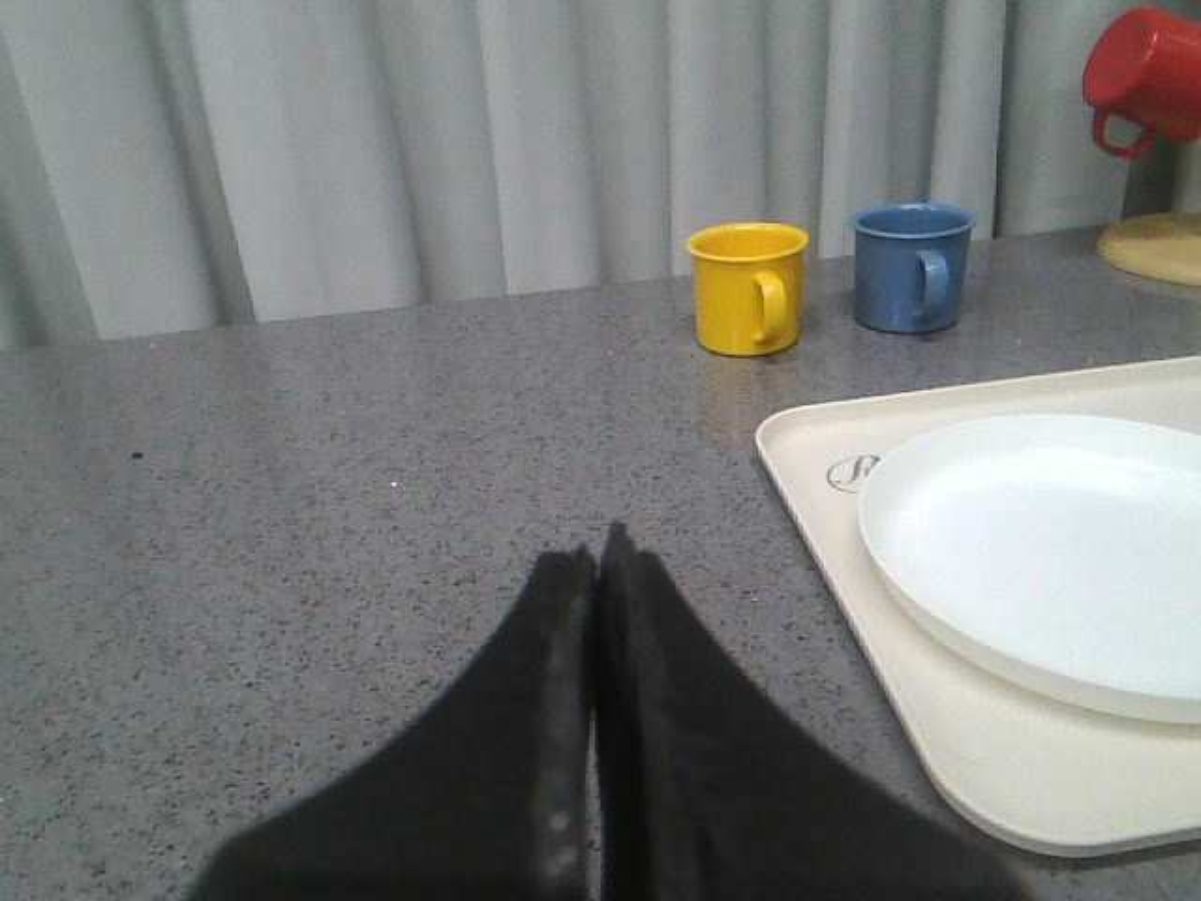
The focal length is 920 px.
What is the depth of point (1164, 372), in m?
0.498
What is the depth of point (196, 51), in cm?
63.5
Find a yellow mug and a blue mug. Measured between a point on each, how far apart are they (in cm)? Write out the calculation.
Yellow mug: pixel (747, 263), depth ~ 54.8 cm
Blue mug: pixel (911, 244), depth ~ 56.3 cm
Offset in the image plane ~ 10.2 cm
Depth offset = 56.3 - 54.8 = 1.5 cm
Straight-line distance = sqrt(offset in the image plane**2 + depth offset**2) = sqrt(10.2**2 + 1.5**2) = 10.3 cm
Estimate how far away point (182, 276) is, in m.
0.700
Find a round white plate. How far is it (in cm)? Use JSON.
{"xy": [1036, 539], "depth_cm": 38.4}
